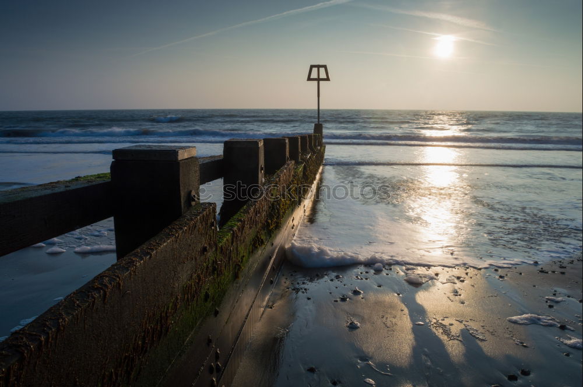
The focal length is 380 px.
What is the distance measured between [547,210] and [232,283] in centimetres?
815

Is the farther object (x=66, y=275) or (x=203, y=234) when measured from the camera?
(x=66, y=275)

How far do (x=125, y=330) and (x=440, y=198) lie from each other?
351 inches

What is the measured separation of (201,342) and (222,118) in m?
58.8

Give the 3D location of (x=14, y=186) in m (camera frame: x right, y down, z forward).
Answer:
(-6.29, -0.15, 8.57)

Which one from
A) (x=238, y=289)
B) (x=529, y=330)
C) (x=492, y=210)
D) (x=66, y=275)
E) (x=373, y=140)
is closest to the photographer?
(x=238, y=289)

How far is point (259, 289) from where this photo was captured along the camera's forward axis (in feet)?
11.9

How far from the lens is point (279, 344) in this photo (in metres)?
3.25

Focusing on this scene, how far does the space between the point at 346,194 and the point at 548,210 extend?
14.3 feet

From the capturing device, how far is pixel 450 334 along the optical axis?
3461mm

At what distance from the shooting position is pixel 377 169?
14.4m

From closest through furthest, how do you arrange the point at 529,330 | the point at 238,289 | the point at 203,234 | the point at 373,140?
the point at 203,234
the point at 238,289
the point at 529,330
the point at 373,140

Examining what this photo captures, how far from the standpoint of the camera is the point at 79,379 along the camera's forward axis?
1188 millimetres

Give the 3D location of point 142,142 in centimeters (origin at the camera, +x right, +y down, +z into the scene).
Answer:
(-994, -341, 2523)

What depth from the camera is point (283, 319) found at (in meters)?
3.67

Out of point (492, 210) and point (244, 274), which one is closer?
point (244, 274)

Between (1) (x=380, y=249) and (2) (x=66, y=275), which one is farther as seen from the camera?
(1) (x=380, y=249)

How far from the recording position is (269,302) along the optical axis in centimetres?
397

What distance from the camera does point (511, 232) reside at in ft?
21.5

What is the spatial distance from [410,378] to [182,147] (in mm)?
2391

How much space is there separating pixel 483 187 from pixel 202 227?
1060 cm

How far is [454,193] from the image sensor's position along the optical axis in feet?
32.5

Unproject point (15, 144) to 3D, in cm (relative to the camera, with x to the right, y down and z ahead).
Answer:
(-1711, -302, 2342)
